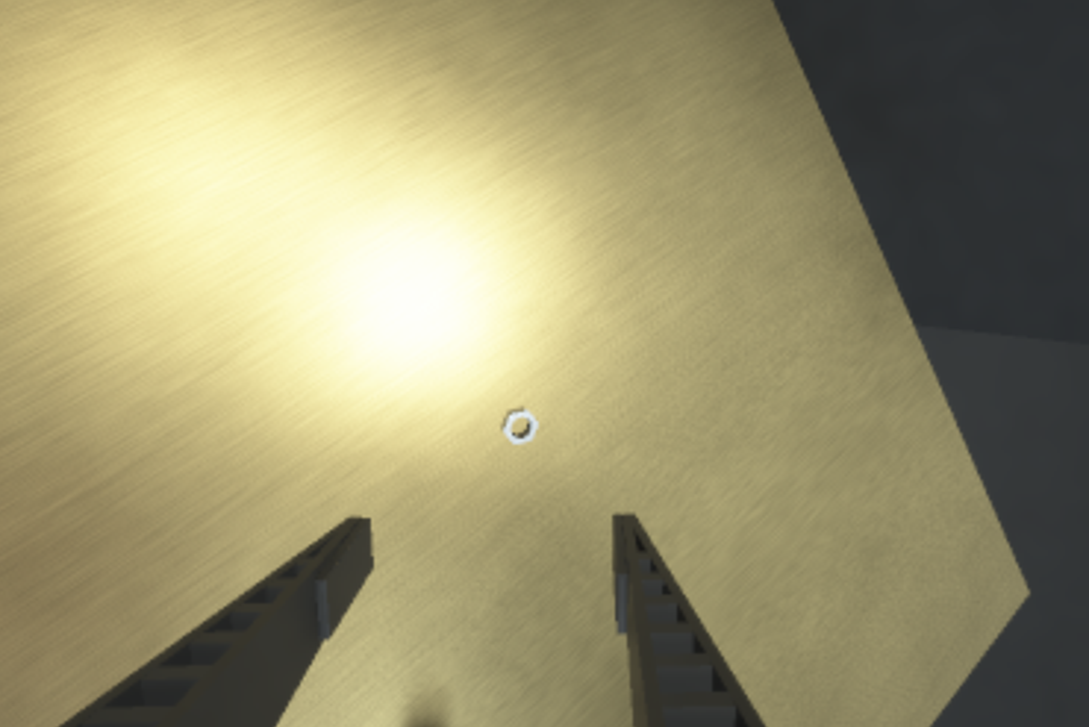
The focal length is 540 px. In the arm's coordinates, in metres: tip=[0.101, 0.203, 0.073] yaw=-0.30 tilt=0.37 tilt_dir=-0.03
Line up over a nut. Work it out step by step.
Nut: at (519, 437)
Going straight down, the gripper lands at: (454, 442)
Error right in the image ≈ 0.026 m
Error up in the image ≈ 0.001 m
Image right, in the arm's axes = (cos(yaw), sin(yaw)) = (cos(-0.30), sin(-0.30)) = (0.955, -0.296)
Image up, in the arm's axes = (-sin(yaw), cos(yaw)) = (0.296, 0.955)
Move = error right × image right + error up × image up = 0.026 × (0.955, -0.296) + 0.001 × (0.296, 0.955) = (0.025, -0.007) m
Target = tip + move = (0.101, 0.203) + (0.025, -0.007) = (0.126, 0.196) m
Distance to move = √(0.025² + (-0.007)²) = 0.026 m
Lined up already (within 0.02 m)? 0.026 ≥ 0.02, so no
